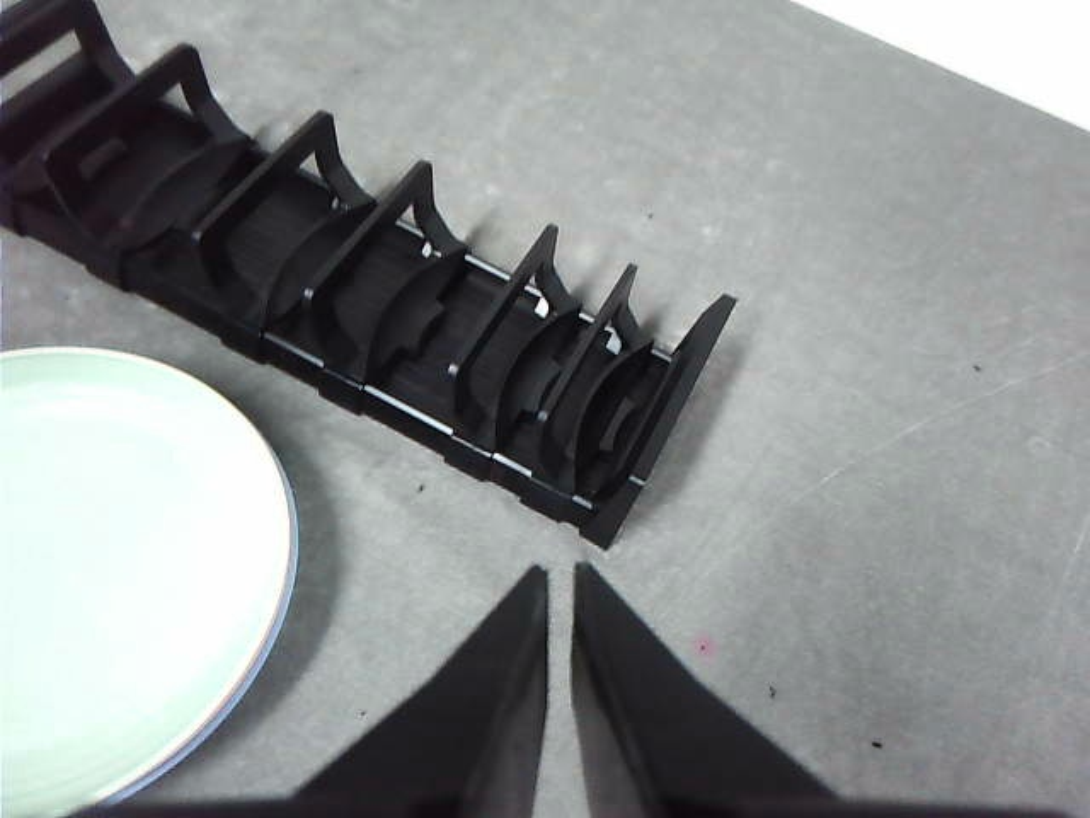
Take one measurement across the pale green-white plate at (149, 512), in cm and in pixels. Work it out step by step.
Physical size ≈ 18.1 cm
Opposite edges: (148, 360), (148, 781)
Size in pixels = 781 − 360 = 421 px
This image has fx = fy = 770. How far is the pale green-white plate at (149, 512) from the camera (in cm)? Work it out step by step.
Depth = focal length × physical size ÷ size in pixels = 770 × 18.1 ÷ 421 = 33.1 cm
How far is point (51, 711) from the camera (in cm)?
31.2
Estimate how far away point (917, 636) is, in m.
0.387
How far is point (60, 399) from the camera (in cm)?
37.7
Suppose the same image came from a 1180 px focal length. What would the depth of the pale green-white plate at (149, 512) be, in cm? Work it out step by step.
Depth = focal length × physical size ÷ size in pixels = 1180 × 18.1 ÷ 421 = 50.7 cm
